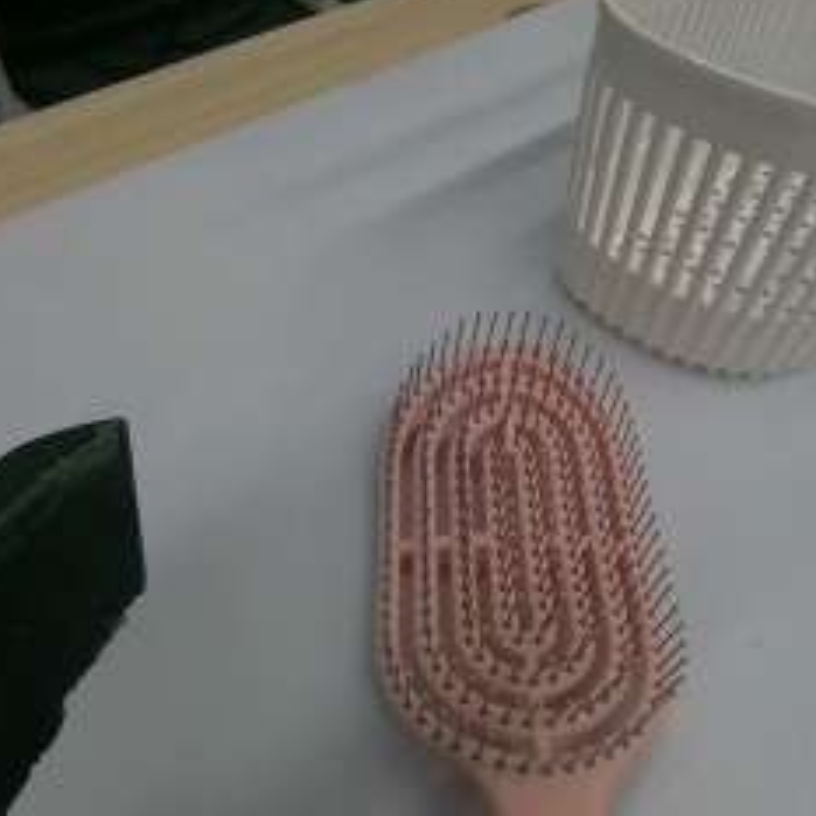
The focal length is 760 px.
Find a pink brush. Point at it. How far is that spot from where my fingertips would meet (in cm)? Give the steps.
Where the fingertips would meet: pixel (506, 446), depth ≈ 11.4 cm
Pink brush: pixel (530, 646), depth ≈ 18.0 cm
Ahead = object depth − fingertip depth = 18.0 − 11.4 = 6.6 cm
Right of the fingertips ≈ 1.1 cm
Down from the fingertips ≈ 5.2 cm
Distance = √(ahead² + right² + down²) = √(6.6² + 1.1² + 5.2²) = 8.5 cm
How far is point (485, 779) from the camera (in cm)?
15.6
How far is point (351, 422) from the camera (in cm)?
23.5
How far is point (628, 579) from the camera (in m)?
0.200
